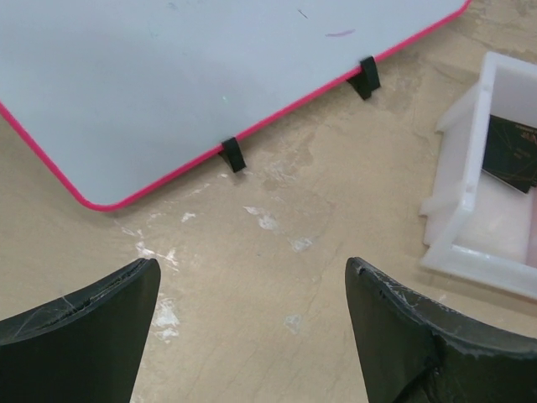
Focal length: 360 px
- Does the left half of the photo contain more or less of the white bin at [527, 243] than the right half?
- less
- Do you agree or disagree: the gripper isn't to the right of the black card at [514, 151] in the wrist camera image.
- agree
